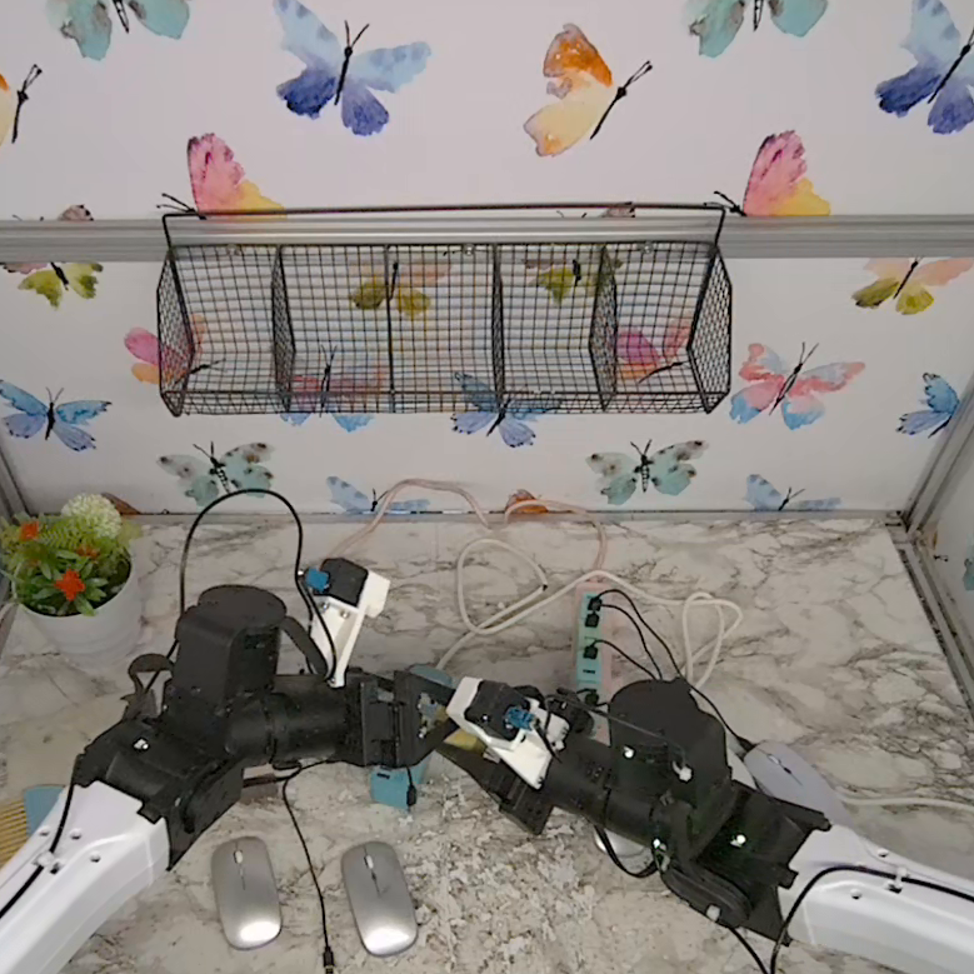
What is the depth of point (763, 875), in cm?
56.9
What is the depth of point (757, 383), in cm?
112.0
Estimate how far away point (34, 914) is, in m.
0.478
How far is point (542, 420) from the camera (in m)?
1.165
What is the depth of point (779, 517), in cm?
125.9
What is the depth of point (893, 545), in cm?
121.4
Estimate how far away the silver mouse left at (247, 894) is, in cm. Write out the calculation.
Actual size ~ 10.7 cm
Edge pixels: (238, 838), (256, 949)
Apparent size = sqrt((256 - 238)**2 + (949 - 838)**2) = 112 px
Focal length ~ 940 px
Depth = focal length * actual size / apparent size = 940 * 10.7 / 112 = 89.8 cm
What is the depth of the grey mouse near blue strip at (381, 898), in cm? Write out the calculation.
Actual size ~ 11.0 cm
Edge pixels: (367, 840), (395, 957)
Apparent size = sqrt((395 - 367)**2 + (957 - 840)**2) = 120 px
Depth = focal length * actual size / apparent size = 940 * 11.0 / 120 = 86.2 cm
